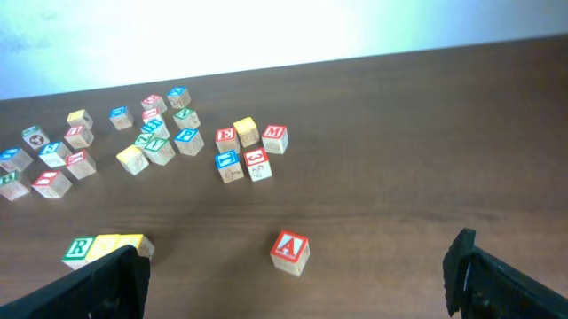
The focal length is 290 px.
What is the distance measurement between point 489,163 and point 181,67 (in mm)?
625

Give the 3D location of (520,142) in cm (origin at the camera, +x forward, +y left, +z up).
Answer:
(38.9, -32.6, 2.2)

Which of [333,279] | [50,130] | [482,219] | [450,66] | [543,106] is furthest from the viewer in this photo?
[50,130]

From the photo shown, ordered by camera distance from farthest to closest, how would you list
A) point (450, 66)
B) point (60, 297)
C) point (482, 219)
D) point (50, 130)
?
1. point (50, 130)
2. point (450, 66)
3. point (482, 219)
4. point (60, 297)

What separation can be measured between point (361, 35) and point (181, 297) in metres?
0.571

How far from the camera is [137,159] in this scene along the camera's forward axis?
0.452 m

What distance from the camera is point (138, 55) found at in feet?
2.134

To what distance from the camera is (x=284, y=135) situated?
43.2 centimetres

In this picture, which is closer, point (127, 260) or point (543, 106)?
point (127, 260)

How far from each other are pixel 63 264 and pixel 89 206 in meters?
0.091

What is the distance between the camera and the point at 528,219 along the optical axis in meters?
0.308

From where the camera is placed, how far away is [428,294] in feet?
0.887

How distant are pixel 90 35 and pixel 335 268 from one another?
690mm

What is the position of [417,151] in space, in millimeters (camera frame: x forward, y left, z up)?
(405, -192, 11)

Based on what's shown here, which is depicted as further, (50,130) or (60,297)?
(50,130)

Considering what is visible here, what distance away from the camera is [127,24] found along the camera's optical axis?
1.977 ft

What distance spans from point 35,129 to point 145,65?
254 millimetres

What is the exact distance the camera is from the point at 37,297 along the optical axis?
6.2cm

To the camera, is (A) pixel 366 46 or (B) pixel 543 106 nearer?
(B) pixel 543 106

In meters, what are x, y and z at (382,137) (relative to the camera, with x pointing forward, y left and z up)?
(0.435, -0.154, 0.031)

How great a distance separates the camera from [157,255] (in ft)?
1.134

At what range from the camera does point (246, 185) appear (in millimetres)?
406

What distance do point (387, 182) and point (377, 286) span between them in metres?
0.139
